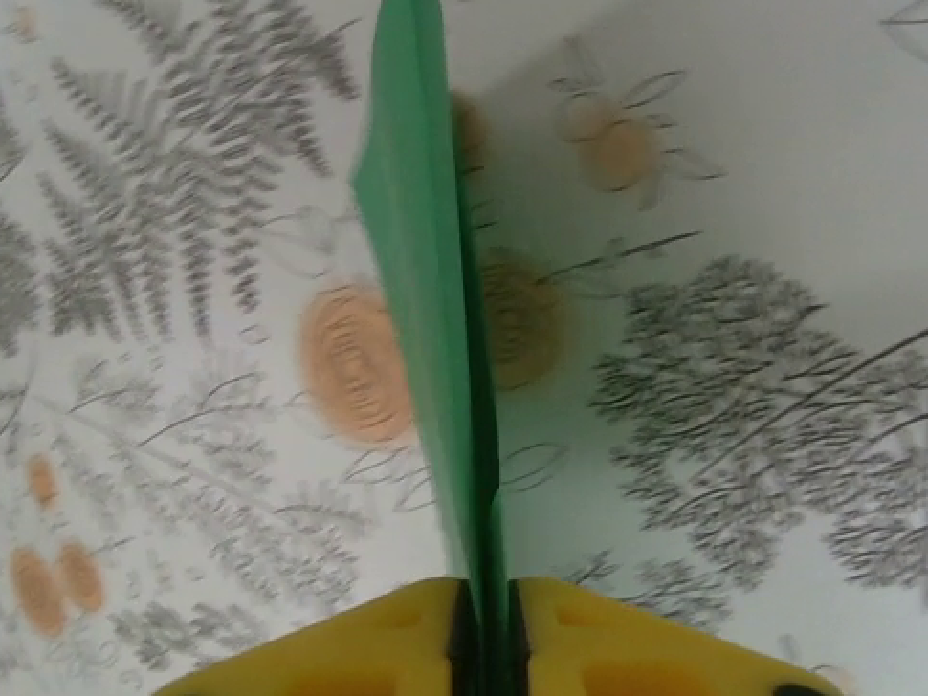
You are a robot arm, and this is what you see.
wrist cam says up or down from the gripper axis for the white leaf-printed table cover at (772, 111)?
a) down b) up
b) up
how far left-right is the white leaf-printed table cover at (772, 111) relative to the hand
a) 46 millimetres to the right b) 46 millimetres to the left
a) 46 millimetres to the right
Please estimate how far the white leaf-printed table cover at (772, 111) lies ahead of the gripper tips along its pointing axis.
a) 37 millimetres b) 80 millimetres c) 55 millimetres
c) 55 millimetres
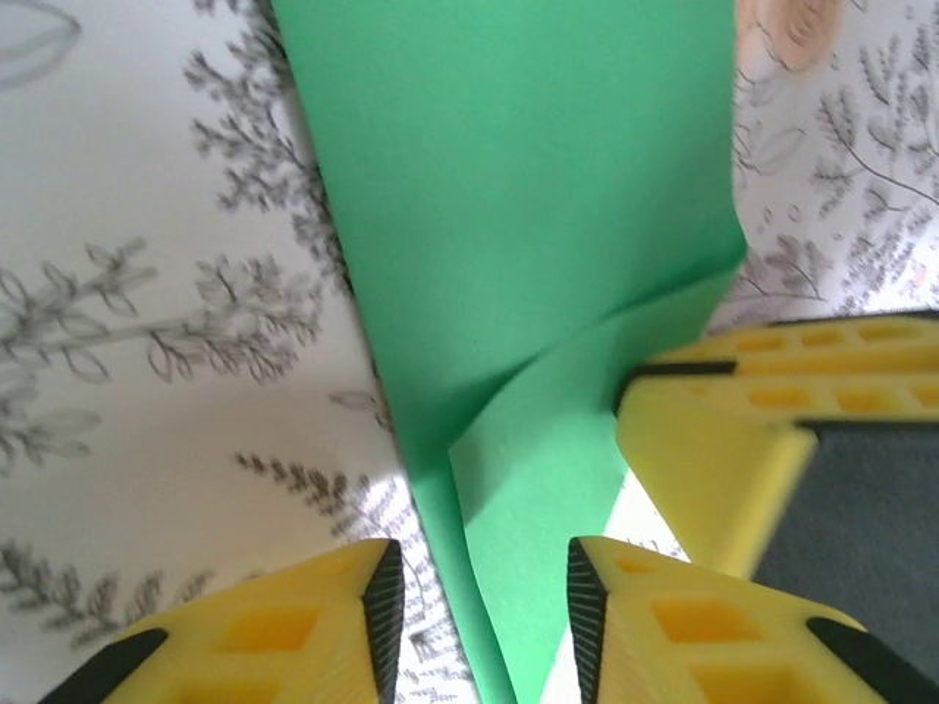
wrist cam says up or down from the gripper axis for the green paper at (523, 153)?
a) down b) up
b) up
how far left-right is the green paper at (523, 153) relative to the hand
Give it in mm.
6 millimetres to the right
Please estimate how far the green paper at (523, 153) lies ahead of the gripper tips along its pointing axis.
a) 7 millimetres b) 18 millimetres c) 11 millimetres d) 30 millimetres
d) 30 millimetres
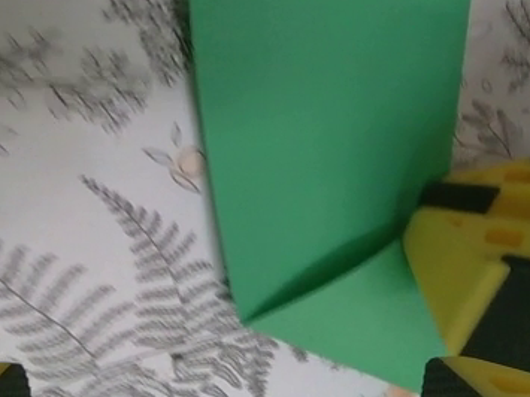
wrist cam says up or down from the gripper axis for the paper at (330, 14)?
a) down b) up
b) up
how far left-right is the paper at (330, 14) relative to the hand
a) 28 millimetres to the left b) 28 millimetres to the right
b) 28 millimetres to the right
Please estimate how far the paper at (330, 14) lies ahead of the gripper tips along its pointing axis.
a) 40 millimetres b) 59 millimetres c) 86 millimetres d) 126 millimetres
c) 86 millimetres
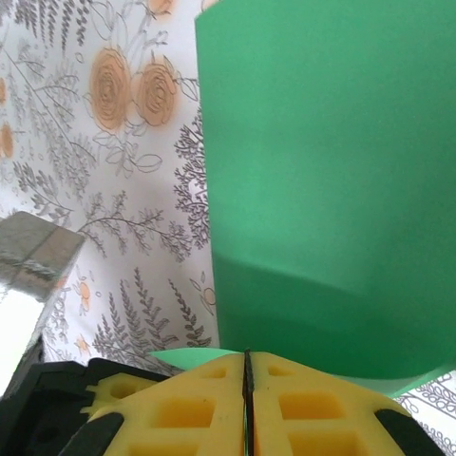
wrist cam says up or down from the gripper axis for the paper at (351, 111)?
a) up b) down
a) up
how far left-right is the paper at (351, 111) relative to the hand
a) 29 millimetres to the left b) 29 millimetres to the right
b) 29 millimetres to the right
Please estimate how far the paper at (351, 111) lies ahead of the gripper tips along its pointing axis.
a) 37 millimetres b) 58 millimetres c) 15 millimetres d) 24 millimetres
a) 37 millimetres
